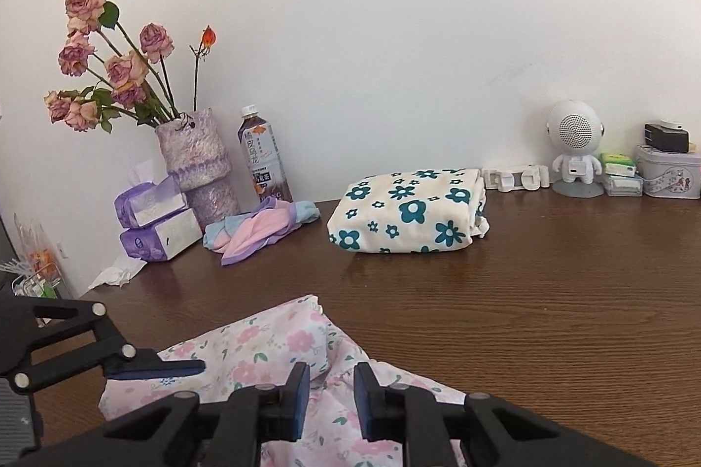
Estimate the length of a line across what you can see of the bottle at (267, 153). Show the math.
Physical size ≈ 5.8 cm
Endpoints: (247, 159), (278, 151)
Apparent size = √((278 - 247)² + (159 - 151)²) = 32 px
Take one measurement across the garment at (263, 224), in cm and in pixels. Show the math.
Physical size ≈ 18.4 cm
Endpoints: (210, 249), (312, 202)
Apparent size = √((312 - 210)² + (249 - 202)²) = 112 px
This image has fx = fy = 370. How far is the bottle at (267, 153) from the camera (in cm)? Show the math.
Distance = focal length × physical size / apparent size = 370 × 5.8 / 32 = 67.1 cm
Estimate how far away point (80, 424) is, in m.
0.266
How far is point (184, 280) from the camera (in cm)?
51.2
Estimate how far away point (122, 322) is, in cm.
44.1
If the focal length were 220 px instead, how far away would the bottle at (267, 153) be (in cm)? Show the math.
Distance = focal length × physical size / apparent size = 220 × 5.8 / 32 = 39.9 cm
